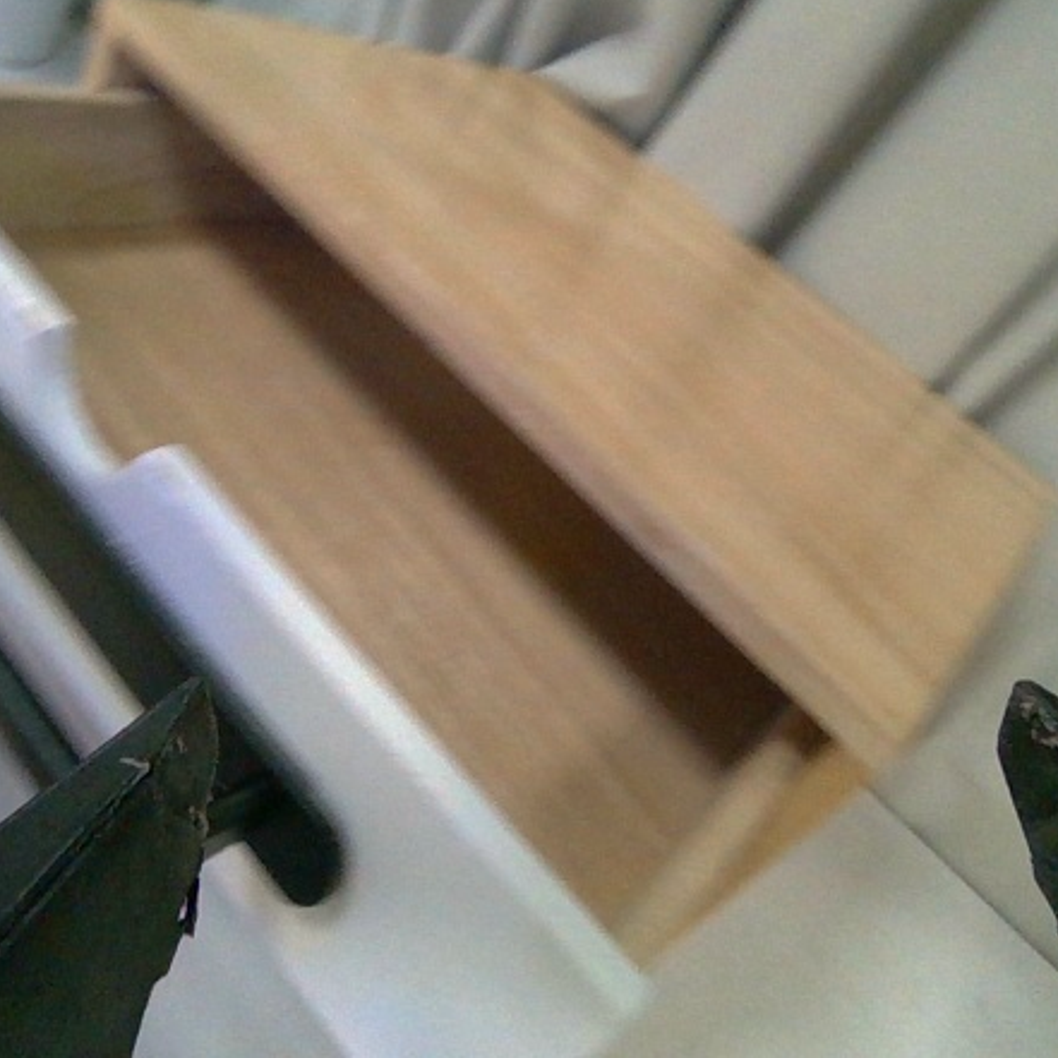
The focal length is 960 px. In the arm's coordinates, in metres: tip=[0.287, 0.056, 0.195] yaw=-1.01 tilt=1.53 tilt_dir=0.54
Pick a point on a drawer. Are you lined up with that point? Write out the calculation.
Drawer: at (425, 459)
Spot straight below the gripper: (371, 979)
Gap right in the image ≈ 0.013 m
Gap up in the image ≈ 0.235 m
Image right, in the arm's axes = (cos(yaw), sin(yaw)) = (cos(-1.01), sin(-1.01)) = (0.532, -0.847)
Image up, in the arm's axes = (-sin(yaw), cos(yaw)) = (0.847, 0.532)
Move = gap right · image right + gap up · image up = 0.013 · (0.532, -0.847) + 0.235 · (0.847, 0.532) = (0.206, 0.114) m
Target = tip + move = (0.287, 0.056) + (0.206, 0.114) = (0.493, 0.170) m
Distance to move = √(0.206² + 0.114²) = 0.235 m
Lined up (within 0.02 m)? 0.235 ≥ 0.02, so no
